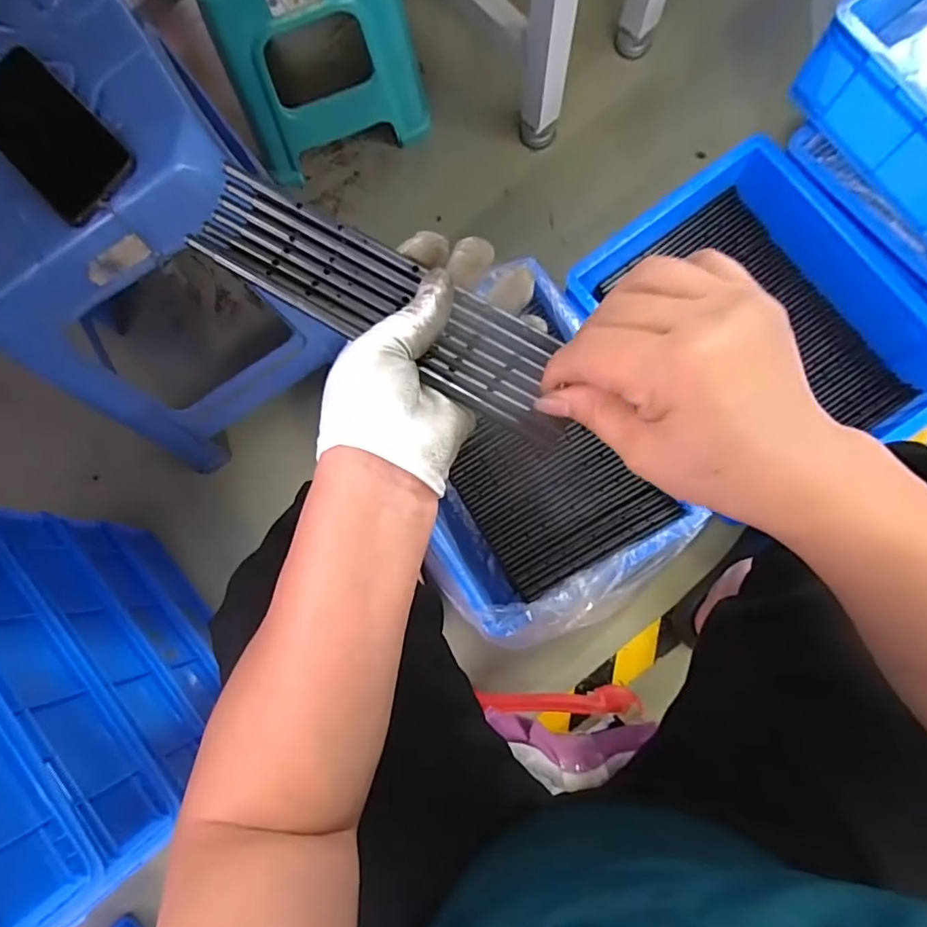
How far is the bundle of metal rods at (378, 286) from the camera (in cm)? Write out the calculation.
Edges: (203, 222), (563, 424)
True size ≈ 22.4 cm
Apparent size = √((563 - 203)² + (424 - 222)²) = 413 px
Focal length ≈ 540 px
Distance from the camera = focal length · true size / apparent size = 540 · 22.4 / 413 = 29.3 cm
